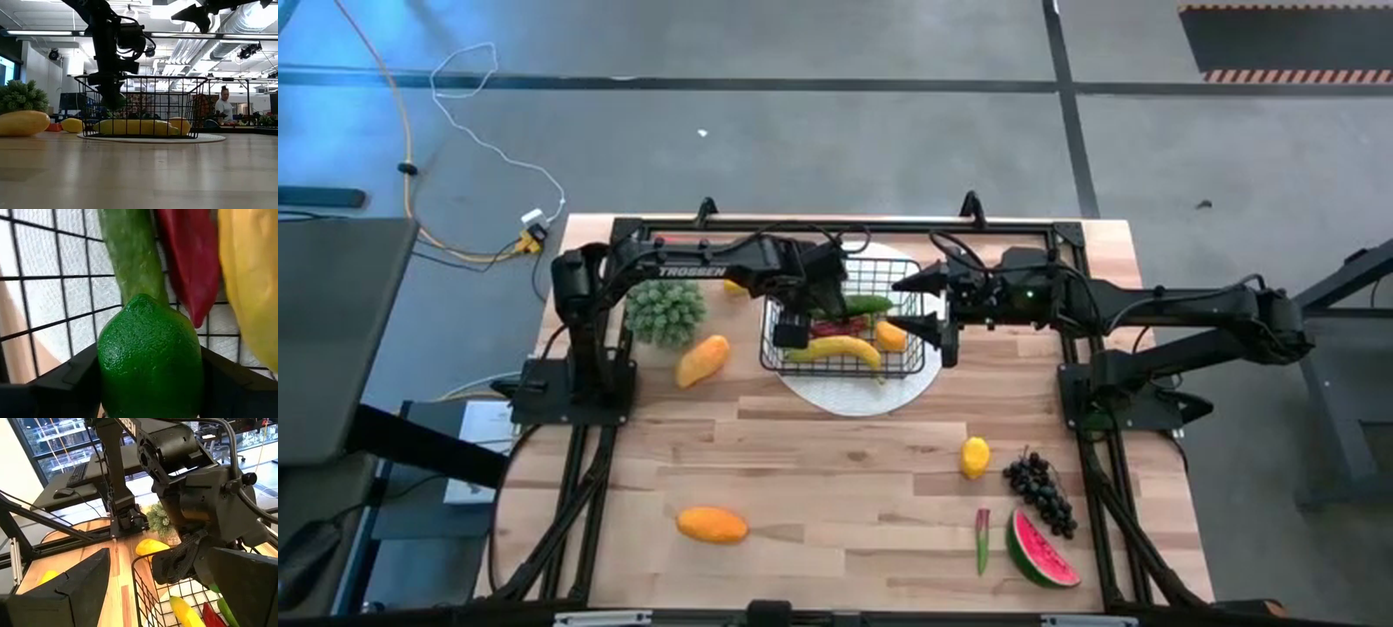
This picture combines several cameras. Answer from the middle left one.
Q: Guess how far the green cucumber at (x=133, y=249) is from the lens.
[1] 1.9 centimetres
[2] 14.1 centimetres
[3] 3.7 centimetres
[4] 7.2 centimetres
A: [2] 14.1 centimetres
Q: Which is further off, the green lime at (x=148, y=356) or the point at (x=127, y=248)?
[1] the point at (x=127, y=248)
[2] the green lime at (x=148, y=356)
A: [1] the point at (x=127, y=248)
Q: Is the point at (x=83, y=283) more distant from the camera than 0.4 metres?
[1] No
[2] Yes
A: [1] No
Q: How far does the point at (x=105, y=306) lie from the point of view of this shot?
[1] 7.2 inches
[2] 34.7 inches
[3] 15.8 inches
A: [1] 7.2 inches
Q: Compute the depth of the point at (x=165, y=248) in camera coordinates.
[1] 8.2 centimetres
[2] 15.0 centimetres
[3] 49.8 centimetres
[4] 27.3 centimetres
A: [2] 15.0 centimetres
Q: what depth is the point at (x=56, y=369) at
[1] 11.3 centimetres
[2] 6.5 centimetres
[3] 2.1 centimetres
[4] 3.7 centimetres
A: [2] 6.5 centimetres
